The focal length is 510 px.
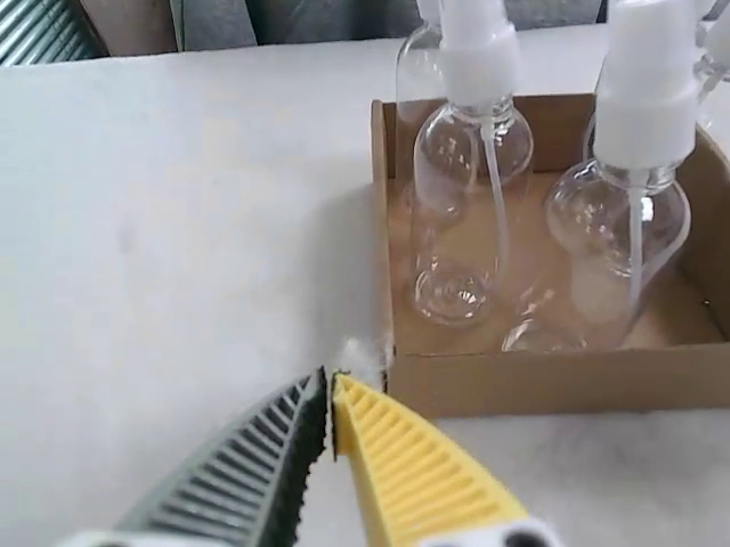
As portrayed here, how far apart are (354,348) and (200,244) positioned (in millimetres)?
131

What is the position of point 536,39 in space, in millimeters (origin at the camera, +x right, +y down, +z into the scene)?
(153, -215, 472)

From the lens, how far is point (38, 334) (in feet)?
0.98

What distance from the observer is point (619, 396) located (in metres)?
0.24

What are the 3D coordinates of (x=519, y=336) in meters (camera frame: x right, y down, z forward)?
(0.083, 0.034, 0.283)

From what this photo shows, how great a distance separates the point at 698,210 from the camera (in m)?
0.28

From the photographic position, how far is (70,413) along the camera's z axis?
0.872ft

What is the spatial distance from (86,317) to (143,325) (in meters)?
0.04

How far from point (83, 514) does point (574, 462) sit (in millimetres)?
226

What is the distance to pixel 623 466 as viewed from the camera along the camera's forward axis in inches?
9.35

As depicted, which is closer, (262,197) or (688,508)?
(688,508)

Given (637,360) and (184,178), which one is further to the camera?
(184,178)

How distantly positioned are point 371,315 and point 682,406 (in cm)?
16.1

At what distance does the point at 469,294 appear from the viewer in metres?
0.29

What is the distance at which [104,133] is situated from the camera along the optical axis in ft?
1.40

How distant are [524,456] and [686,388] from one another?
0.258ft

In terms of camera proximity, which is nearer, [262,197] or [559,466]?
[559,466]

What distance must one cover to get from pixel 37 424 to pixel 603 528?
275 mm

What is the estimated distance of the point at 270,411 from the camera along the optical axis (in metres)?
0.11

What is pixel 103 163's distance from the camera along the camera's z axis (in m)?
0.40

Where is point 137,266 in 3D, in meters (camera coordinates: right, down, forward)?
(-0.146, -0.005, 0.328)
